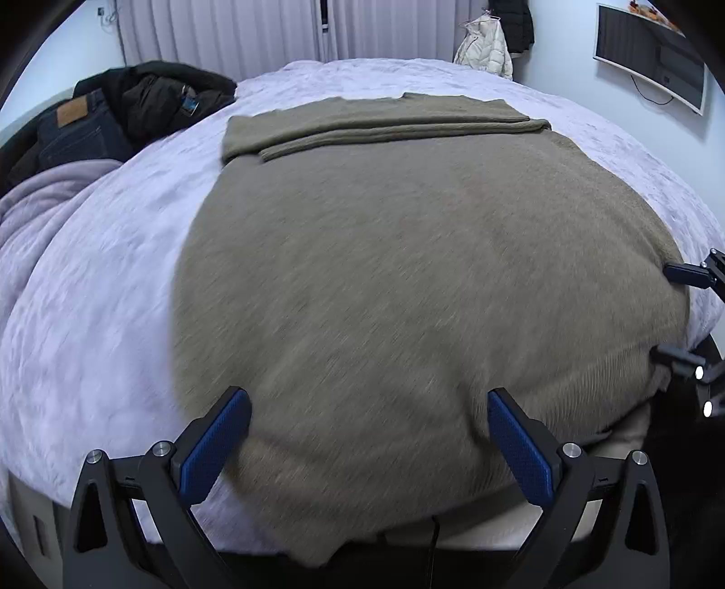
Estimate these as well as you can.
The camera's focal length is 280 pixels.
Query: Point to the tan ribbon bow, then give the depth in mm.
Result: I can't answer that: there isn't a tan ribbon bow in the photo.
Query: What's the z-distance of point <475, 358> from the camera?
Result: 101mm
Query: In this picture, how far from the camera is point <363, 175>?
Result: 179mm
